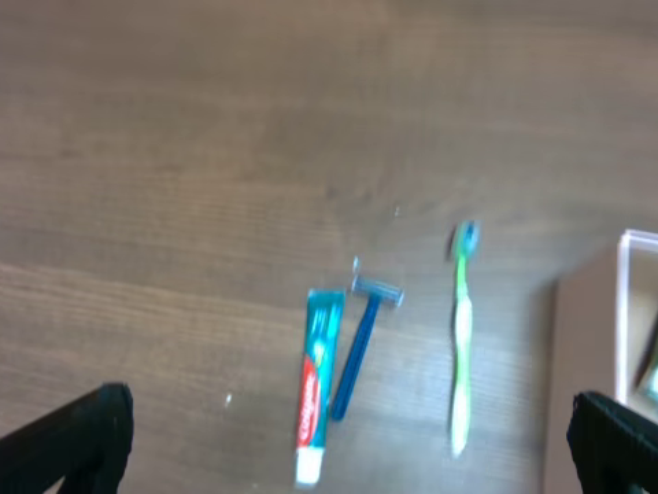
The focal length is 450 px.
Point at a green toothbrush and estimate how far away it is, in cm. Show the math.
Pixel: (465, 244)
Edges: (454, 456), (466, 221)
Apparent span = √((466 − 454)² + (456 − 221)²) = 235 px
Actual span ≈ 19.2 cm
Distance = focal length × actual span / apparent span = 450 × 19.2 / 235 = 36.8 cm
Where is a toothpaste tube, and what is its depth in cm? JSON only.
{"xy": [324, 301], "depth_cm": 37.7}
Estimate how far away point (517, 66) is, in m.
0.472
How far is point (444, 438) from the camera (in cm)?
34.5
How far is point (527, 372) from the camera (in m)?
0.364
